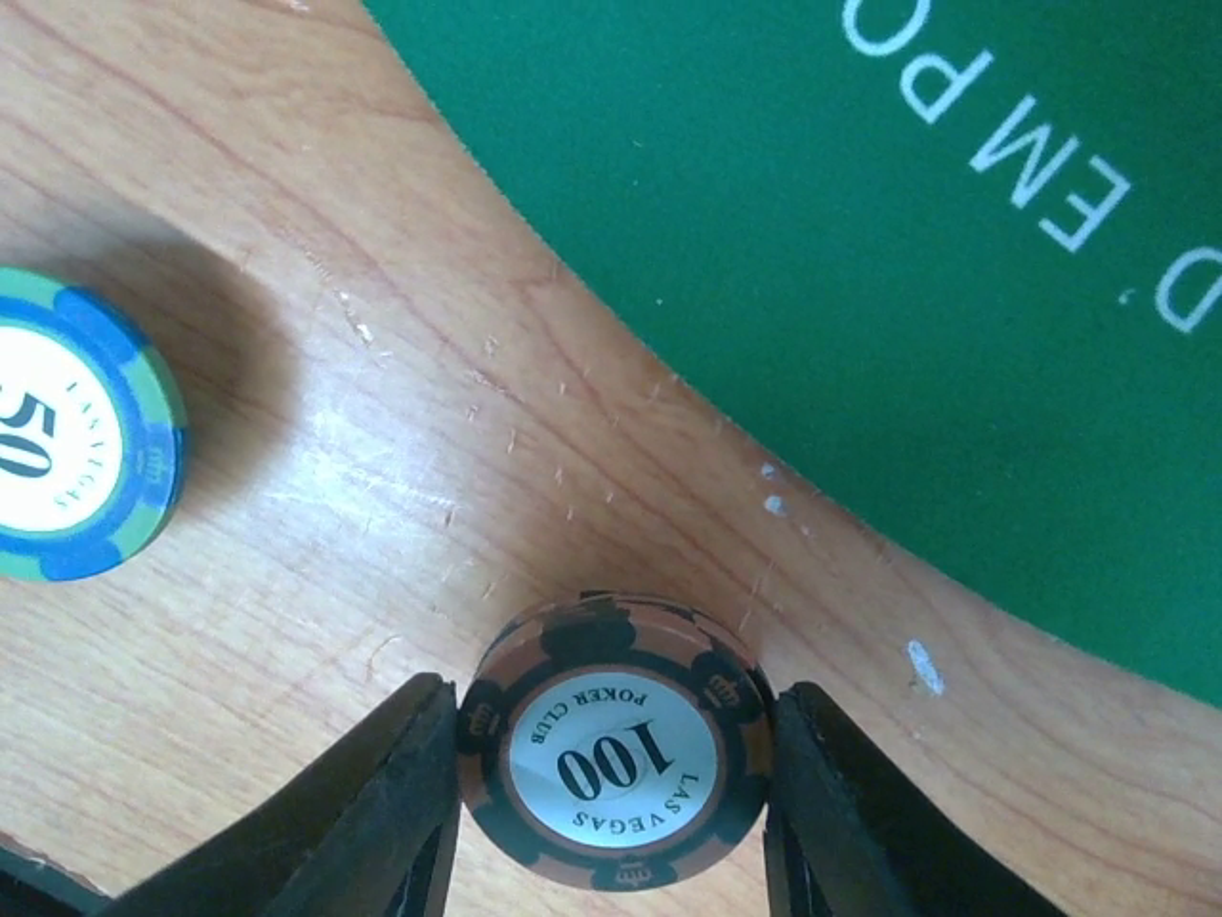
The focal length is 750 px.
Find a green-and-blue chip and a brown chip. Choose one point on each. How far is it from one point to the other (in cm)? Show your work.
Green-and-blue chip: at (67, 449), depth ≈ 9.2 cm
Brown chip: at (617, 742), depth ≈ 9.1 cm
Gap across the image ≈ 7.7 cm
Depth gap = 9.2 - 9.1 = 0.1 cm
Straight-line distance = sqrt(gap across the image^2 + depth gap^2) = sqrt(7.7^2 + 0.1^2) = 7.7 cm
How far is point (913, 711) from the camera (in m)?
0.12
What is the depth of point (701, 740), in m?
0.09
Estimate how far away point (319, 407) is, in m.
0.11
